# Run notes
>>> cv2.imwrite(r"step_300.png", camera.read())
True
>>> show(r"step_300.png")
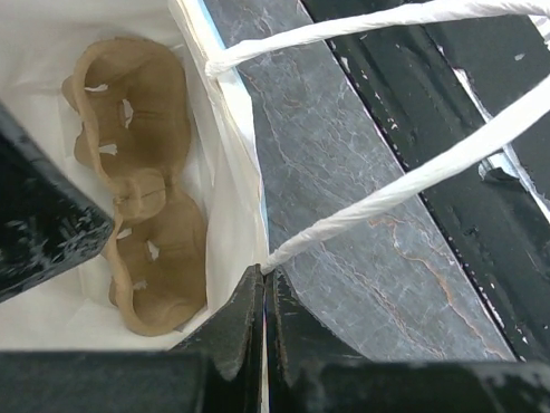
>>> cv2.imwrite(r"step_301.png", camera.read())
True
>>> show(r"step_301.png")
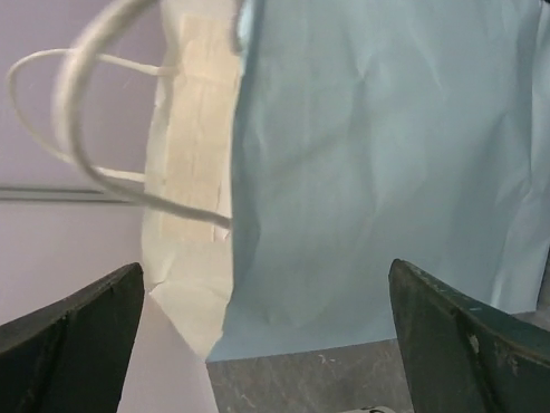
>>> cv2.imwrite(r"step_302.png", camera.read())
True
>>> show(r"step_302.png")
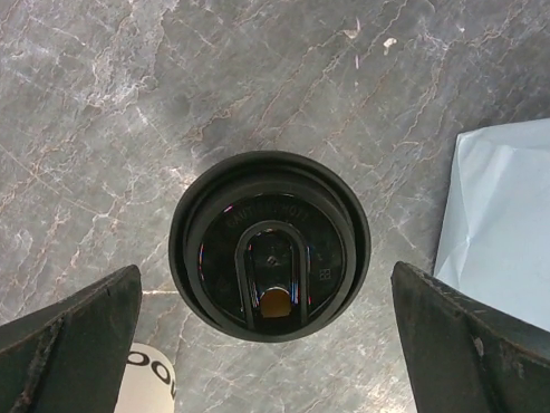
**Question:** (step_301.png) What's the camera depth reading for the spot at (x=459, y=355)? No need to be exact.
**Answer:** about 4 inches

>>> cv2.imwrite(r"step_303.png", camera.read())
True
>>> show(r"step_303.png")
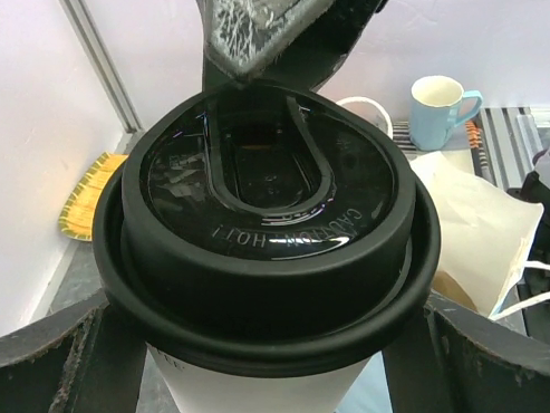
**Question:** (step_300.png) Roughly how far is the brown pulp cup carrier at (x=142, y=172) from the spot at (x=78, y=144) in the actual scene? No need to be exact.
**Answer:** about 2 inches

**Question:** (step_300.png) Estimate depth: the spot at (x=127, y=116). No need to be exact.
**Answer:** about 13 inches

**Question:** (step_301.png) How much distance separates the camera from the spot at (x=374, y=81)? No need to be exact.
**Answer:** about 8 inches

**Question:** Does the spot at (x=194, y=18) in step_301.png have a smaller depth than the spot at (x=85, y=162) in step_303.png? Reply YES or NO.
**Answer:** YES

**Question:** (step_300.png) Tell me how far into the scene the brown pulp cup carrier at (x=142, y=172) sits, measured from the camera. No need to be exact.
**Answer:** about 13 inches

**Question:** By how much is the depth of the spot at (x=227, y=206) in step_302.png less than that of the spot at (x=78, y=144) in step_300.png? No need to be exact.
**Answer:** 5 inches

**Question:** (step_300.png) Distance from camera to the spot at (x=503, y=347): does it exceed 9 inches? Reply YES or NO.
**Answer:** YES

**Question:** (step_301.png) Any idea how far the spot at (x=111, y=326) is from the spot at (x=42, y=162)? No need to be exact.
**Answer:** about 34 inches

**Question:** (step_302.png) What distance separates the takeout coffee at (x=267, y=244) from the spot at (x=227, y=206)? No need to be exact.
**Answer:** about 1 inch

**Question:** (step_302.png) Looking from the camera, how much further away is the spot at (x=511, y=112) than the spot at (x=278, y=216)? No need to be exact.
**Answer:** about 5 inches

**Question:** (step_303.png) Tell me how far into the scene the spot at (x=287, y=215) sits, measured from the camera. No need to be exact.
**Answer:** about 4 inches

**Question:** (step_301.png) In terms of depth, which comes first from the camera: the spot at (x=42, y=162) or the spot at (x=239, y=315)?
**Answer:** the spot at (x=239, y=315)

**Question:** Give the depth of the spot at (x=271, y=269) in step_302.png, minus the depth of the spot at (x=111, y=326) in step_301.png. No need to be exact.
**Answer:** 3 inches

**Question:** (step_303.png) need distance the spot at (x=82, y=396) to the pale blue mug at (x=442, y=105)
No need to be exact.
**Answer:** about 31 inches

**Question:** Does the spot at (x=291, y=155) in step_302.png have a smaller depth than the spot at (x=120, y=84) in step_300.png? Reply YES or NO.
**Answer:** YES

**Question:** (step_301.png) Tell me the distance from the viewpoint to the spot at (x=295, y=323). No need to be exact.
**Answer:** about 8 inches

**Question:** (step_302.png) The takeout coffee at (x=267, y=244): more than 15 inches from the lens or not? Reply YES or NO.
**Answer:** NO

